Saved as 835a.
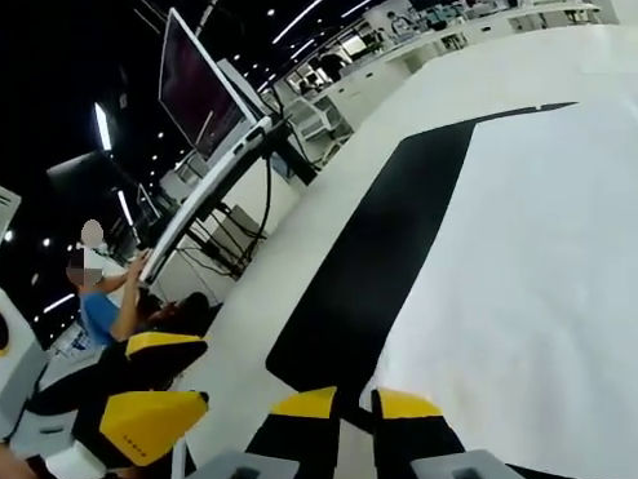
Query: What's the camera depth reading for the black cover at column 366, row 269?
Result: I'd estimate 8.0 inches.
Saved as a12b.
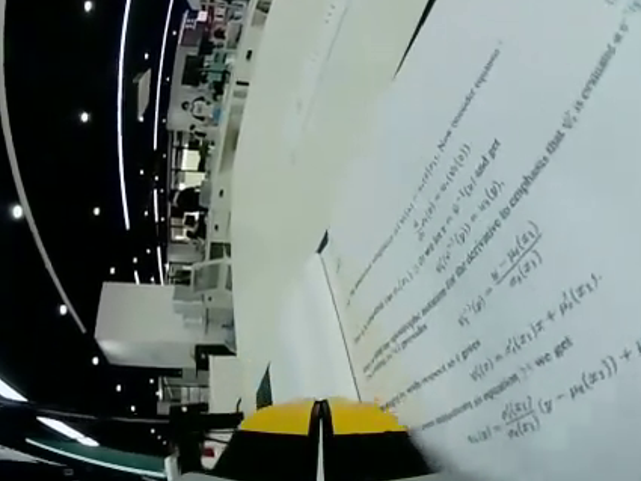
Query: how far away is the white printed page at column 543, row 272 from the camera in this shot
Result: It's roughly 1.8 inches from the lens.
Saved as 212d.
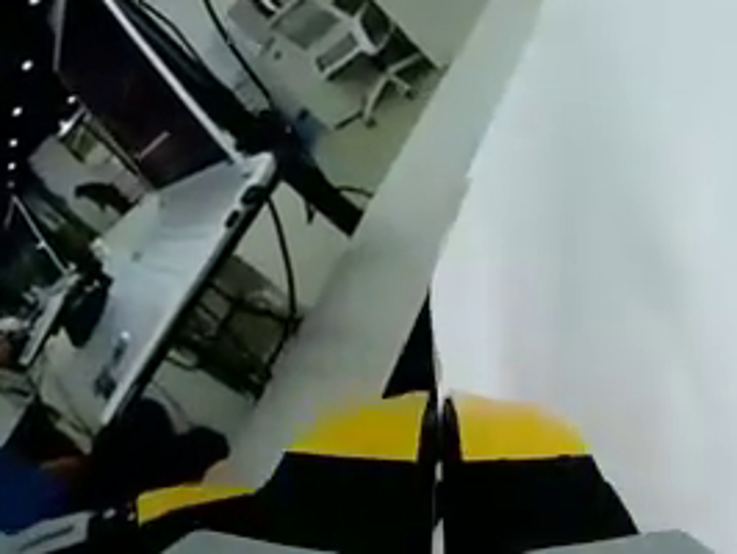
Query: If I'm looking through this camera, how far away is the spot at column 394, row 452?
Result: 3.7 inches, roughly.
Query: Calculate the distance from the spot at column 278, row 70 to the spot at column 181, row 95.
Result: Around 126.8 inches, point to point.
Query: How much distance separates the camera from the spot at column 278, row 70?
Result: I'd say 135.0 inches.
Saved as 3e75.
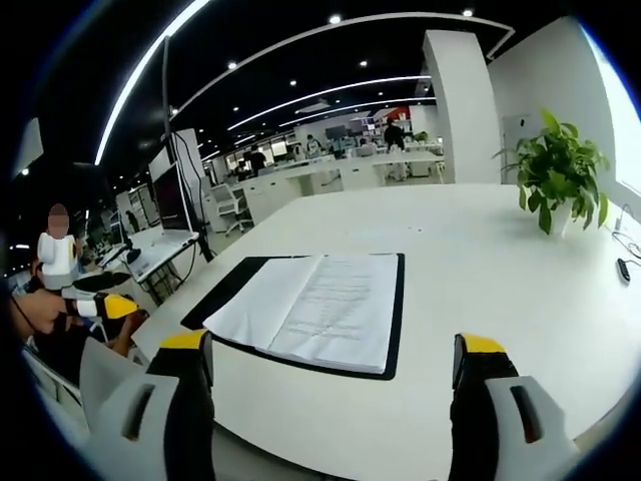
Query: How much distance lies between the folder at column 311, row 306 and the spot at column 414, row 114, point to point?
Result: approx 265.4 inches
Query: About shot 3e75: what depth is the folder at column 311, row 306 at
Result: The camera is 14.9 inches from the folder at column 311, row 306.
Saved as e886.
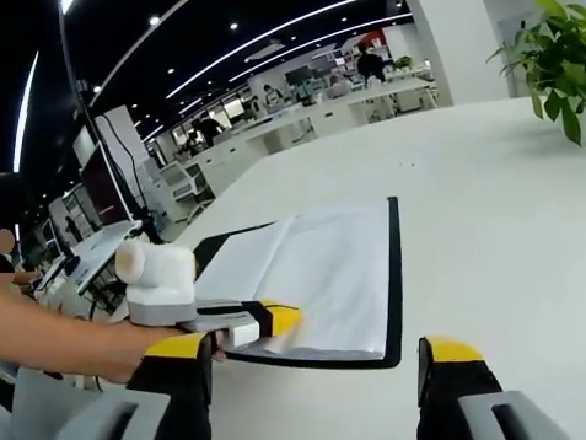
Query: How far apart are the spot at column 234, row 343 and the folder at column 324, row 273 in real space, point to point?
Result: Around 6.2 inches.
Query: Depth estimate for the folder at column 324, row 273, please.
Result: The camera is 13.0 inches from the folder at column 324, row 273.
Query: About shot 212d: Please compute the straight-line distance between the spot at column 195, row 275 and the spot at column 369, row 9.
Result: About 113.0 inches, straight-line.
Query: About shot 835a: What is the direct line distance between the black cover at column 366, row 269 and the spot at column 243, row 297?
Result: Looks like 7.6 inches.
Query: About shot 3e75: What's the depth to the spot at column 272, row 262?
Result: Depth: 23.4 inches.
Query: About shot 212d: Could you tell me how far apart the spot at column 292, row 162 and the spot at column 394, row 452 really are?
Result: About 21.8 inches.
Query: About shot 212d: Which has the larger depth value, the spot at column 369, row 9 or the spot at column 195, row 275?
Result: My answer is the spot at column 369, row 9.
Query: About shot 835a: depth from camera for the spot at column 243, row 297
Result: The spot at column 243, row 297 sits about 13.2 inches away.
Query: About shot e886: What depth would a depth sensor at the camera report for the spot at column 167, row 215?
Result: It's 143.5 inches away.
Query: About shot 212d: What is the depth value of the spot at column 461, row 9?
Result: 97.5 inches from the camera.
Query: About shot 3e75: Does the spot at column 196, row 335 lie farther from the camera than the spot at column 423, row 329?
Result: No.
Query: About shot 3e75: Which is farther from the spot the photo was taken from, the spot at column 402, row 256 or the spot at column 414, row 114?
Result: The spot at column 414, row 114, I'd say.
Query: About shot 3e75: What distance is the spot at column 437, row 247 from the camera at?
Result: The spot at column 437, row 247 sits about 19.0 inches away.
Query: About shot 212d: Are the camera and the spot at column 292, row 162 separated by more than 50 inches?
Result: No.
